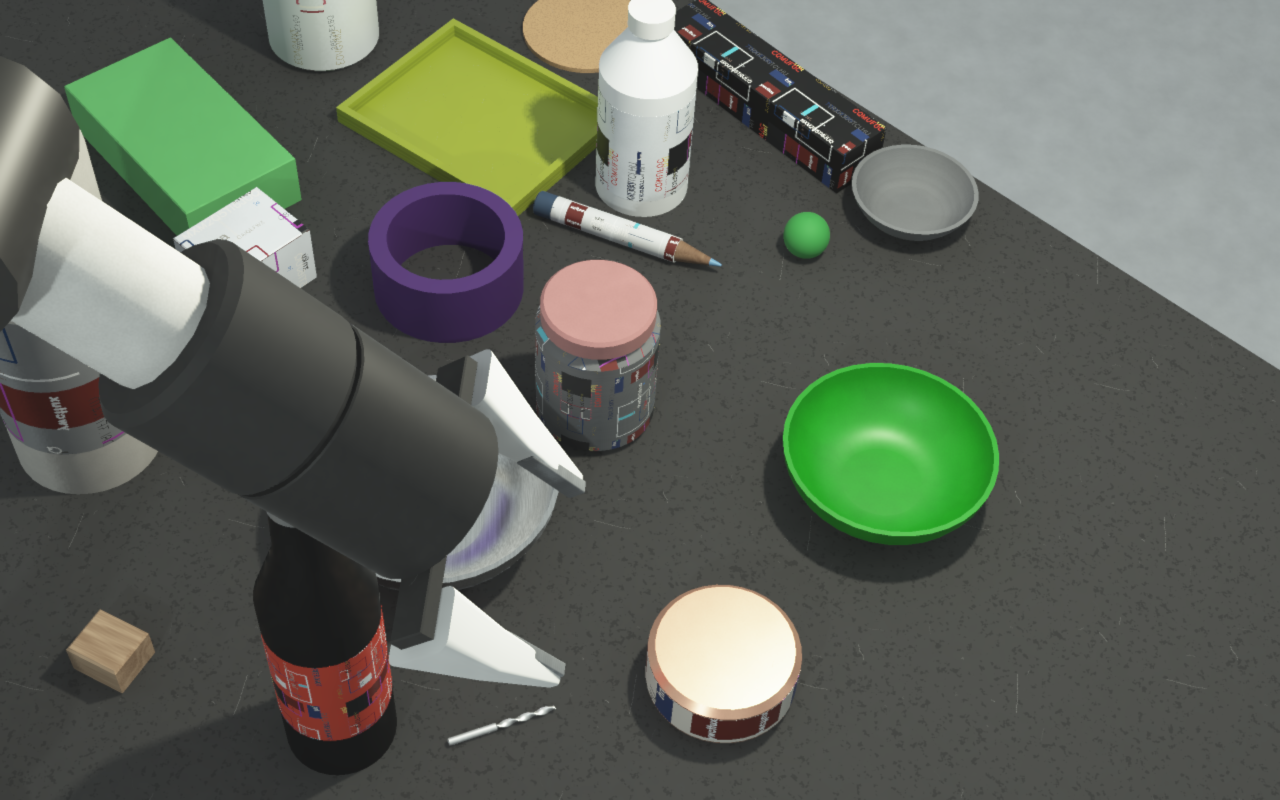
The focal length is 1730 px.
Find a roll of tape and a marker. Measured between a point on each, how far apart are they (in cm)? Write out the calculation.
Roll of tape: pixel (440, 226), depth ≈ 116.0 cm
Marker: pixel (618, 230), depth ≈ 116.9 cm
Offset across the image ≈ 11.9 cm
Depth offset = 116.9 − 116.0 = 0.9 cm
Distance = √(offset across the image² + depth offset²) = √(11.9² + 0.9²) = 11.9 cm
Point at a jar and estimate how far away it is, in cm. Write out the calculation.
Location: (596, 355)
Opposite edges: (598, 260), (598, 450)
Size in the image = 450 − 260 = 190 px
Actual size ≈ 11.8 cm
Distance from the camera = focal length × actual size ÷ size in the image = 1730 × 11.8 ÷ 190 = 107.4 cm
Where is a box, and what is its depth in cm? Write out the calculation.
Location: (777, 96)
Opposite edges: (745, 124), (792, 60)
Size in the image = √((792 − 745)² + (124 − 60)²) = 79 px
Actual size ≈ 5.6 cm
Distance from the camera = focal length × actual size ÷ size in the image = 1730 × 5.6 ÷ 79 = 122.6 cm
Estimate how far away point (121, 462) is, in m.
1.027
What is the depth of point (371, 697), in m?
0.884
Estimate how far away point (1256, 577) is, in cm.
103.4
